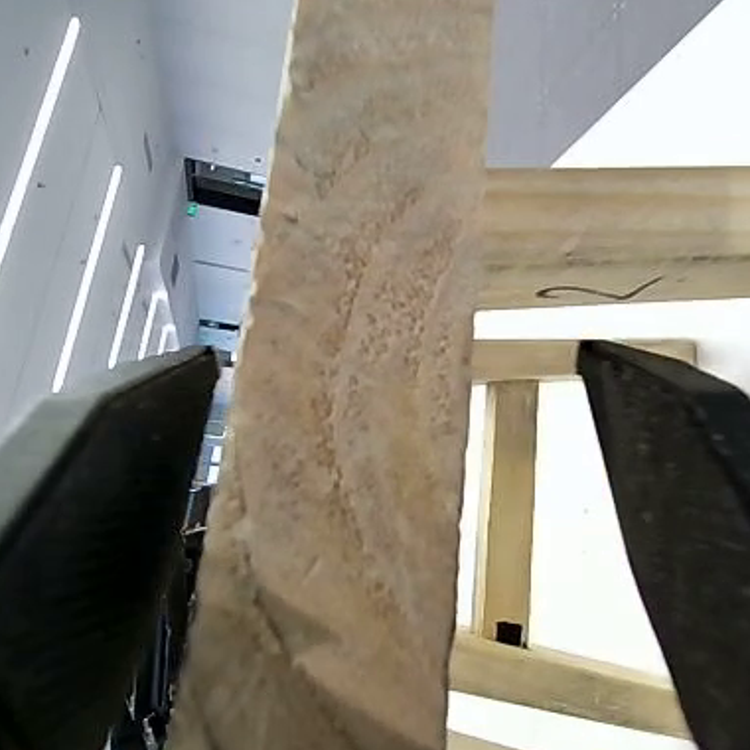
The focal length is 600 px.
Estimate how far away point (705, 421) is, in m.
0.070
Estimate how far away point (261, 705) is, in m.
0.065
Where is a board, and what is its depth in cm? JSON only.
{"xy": [362, 320], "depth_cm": 8.1}
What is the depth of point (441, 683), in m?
0.069
